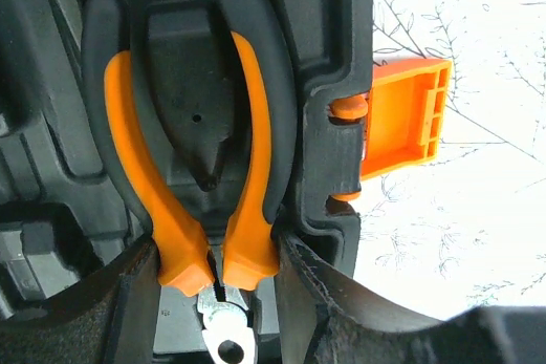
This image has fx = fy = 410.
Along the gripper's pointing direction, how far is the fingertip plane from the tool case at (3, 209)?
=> 1.3 cm
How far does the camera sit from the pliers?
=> 12.6 cm
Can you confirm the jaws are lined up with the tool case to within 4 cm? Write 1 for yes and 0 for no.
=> 0
